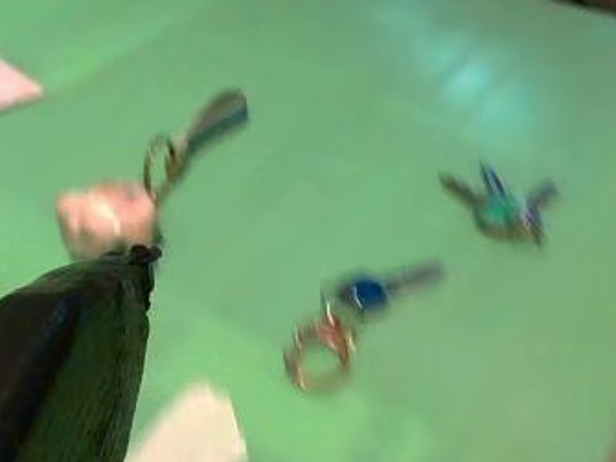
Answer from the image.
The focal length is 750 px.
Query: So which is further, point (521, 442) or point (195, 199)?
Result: point (195, 199)
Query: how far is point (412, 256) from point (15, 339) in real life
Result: 243 millimetres
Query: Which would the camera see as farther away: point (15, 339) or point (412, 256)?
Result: point (412, 256)
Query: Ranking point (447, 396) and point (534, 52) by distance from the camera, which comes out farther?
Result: point (534, 52)
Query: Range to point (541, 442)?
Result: 238 millimetres
